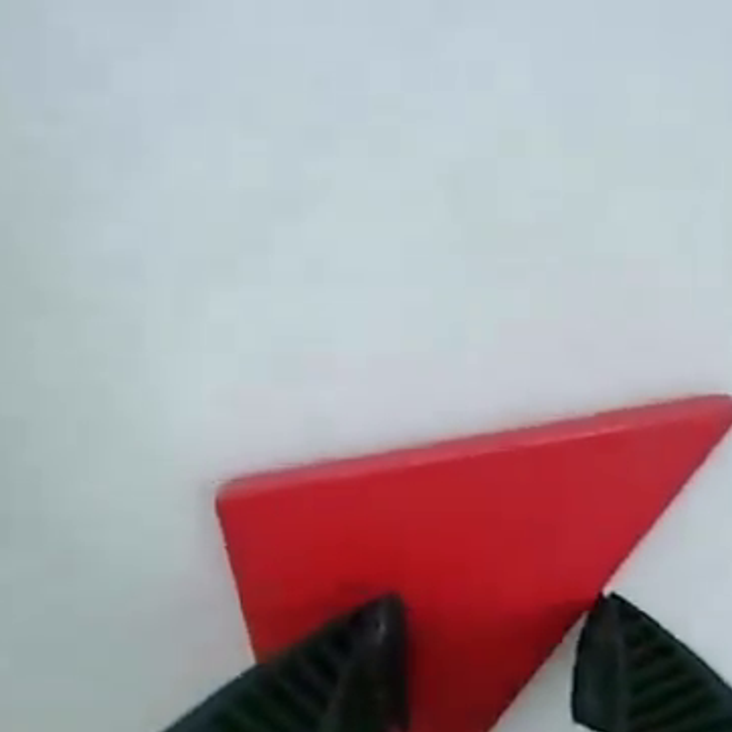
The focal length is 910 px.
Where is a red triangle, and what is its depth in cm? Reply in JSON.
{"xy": [498, 532], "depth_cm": 11.8}
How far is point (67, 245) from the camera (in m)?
0.11
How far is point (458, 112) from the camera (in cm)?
10.1
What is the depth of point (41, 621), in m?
0.12
